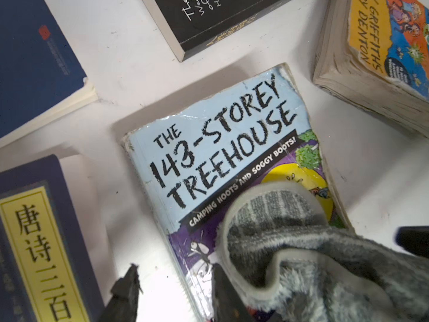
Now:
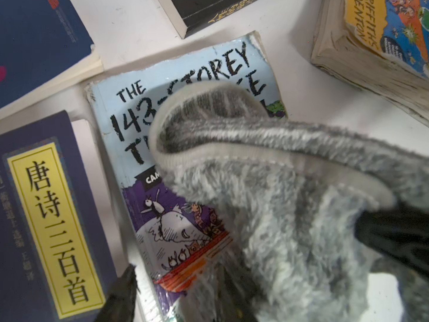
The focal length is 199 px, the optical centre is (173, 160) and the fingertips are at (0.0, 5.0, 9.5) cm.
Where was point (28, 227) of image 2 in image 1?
[18, 272]
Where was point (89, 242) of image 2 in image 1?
[81, 287]
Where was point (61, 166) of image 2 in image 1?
[51, 210]
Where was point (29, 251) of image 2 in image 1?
[19, 295]
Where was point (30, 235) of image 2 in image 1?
[20, 279]
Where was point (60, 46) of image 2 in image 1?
[51, 79]
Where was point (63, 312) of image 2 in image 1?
out of view
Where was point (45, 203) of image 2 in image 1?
[36, 247]
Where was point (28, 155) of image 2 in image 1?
[17, 198]
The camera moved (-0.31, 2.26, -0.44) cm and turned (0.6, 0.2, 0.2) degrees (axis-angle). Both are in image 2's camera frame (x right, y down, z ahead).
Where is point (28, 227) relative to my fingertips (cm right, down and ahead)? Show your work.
Match in image 1: (18, 272)
Lens distortion: small, but non-square pixels can throw off triangulation
Estimated depth ≈ 10.9 cm
Right of the camera ≈ -8.0 cm
Down from the camera ≈ 3.4 cm
From the fingertips = (right, down, depth) - fingertips = (-8.0, 3.4, 10.9) - (0.0, 5.0, 9.5) = (-8.0, -1.6, 1.4) cm
Is that point where the fingertips would close? no
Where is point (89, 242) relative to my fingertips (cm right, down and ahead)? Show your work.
Match in image 1: (81, 287)
Lens distortion: small
Corrected for the turn = (81, 287) rotated by (-0.6, -0.2, -0.2) degrees = (80, 290)
Parallax in y = 290 - 242 = 48 px
Pixels from centre = 290 - 160 = 130 px
Depth = (focal length × move down - pixels from centre × move ahead) / parallax = (199 × 2.26 - 130 × (-0.44)) / 48 = (449.74 - (-57.2)) / 48 = 506.94 / 48 = 10.6 cm
Right of the camera ≈ -4.5 cm
Down from the camera ≈ 4.0 cm
From the fingertips = (right, down, depth) - fingertips = (-4.5, 4.0, 10.6) - (0.0, 5.0, 9.5) = (-4.5, -1.0, 1.1) cm
Is that point where the fingertips would close? maybe
